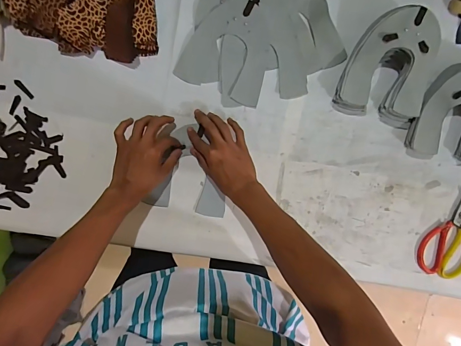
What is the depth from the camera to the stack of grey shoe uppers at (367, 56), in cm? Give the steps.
Edge pixels: (423, 6), (388, 124)
Real span across the view ~ 21.5 cm
Span in pixels = sqrt((423 - 388)**2 + (124 - 6)**2) = 123 px
Focal length ~ 310 px
Depth = focal length * real span / span in pixels = 310 * 21.5 / 123 = 54.2 cm
